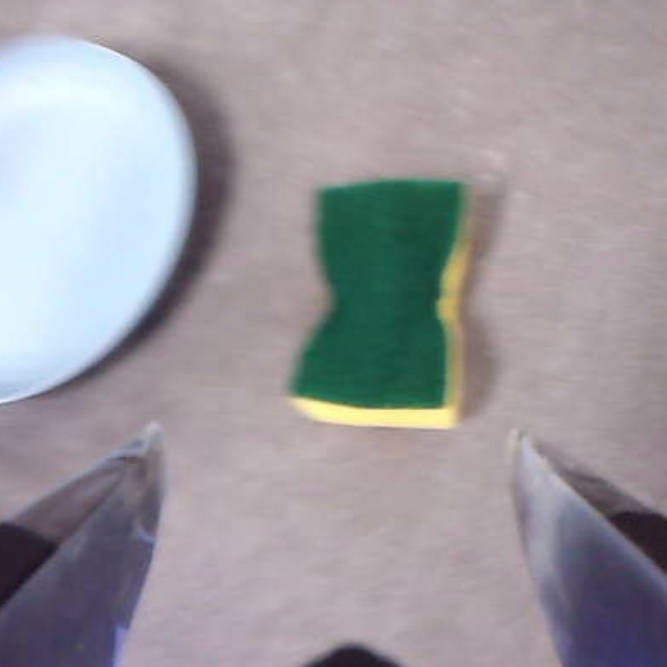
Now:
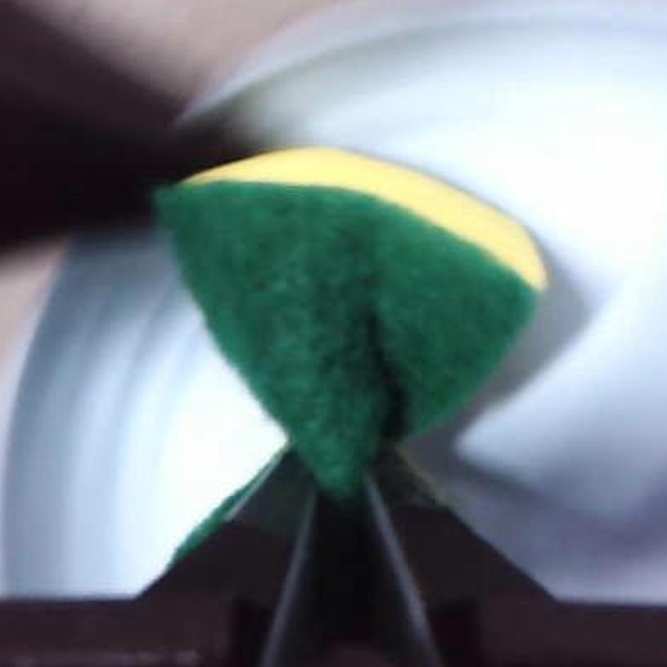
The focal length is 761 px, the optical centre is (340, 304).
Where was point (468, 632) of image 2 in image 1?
on the gripper
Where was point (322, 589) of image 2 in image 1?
on the gripper
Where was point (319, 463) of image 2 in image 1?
on the gripper
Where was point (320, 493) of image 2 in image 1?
on the gripper
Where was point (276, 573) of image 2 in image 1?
on the gripper
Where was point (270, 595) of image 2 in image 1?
on the gripper
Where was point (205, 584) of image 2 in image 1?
on the gripper
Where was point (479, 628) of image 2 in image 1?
on the gripper
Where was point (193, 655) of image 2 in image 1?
on the gripper
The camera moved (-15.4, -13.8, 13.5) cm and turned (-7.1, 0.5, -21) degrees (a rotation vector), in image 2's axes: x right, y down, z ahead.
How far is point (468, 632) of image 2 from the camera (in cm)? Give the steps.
In image 1: it moves with the camera, so can't triangulate
Depth ≈ 6.0 cm
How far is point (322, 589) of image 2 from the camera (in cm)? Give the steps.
In image 1: it moves with the camera, so can't triangulate
Depth ≈ 11.6 cm
